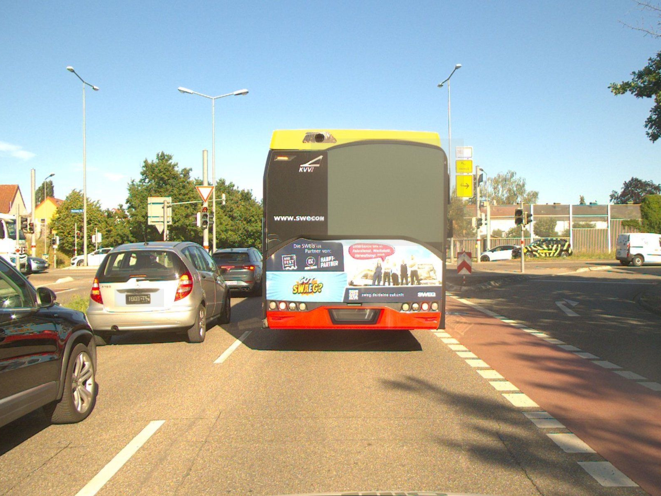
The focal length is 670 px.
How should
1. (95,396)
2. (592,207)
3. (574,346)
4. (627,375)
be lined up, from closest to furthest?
(95,396) < (627,375) < (574,346) < (592,207)

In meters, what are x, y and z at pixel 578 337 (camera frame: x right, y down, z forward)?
(4.27, 1.47, 11.32)

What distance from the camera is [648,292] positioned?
19.9 meters

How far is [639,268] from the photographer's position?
113 feet

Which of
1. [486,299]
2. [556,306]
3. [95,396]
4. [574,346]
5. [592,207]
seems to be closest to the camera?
[95,396]

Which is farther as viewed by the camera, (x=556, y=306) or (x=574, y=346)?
(x=556, y=306)

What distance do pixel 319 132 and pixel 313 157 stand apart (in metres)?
0.37

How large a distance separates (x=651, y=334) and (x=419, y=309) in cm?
528

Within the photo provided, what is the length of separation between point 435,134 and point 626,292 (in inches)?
595

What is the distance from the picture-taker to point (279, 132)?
919 centimetres

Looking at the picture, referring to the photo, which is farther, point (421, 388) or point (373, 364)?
point (373, 364)

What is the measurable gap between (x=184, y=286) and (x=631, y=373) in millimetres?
6477

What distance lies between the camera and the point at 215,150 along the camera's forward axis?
1301 inches

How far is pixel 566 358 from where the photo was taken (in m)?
9.21

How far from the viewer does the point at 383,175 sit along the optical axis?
29.5ft

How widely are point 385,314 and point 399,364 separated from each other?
2.29 feet

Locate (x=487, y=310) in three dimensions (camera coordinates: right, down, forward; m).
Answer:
(3.79, 1.43, 15.96)

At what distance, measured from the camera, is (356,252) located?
9449 mm

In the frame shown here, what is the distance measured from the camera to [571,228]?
6463cm

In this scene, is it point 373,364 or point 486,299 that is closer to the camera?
point 373,364

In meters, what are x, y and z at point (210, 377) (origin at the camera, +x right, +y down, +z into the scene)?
(-1.41, 1.46, 7.93)

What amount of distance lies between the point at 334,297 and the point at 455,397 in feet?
8.72

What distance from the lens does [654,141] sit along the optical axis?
49.4 feet
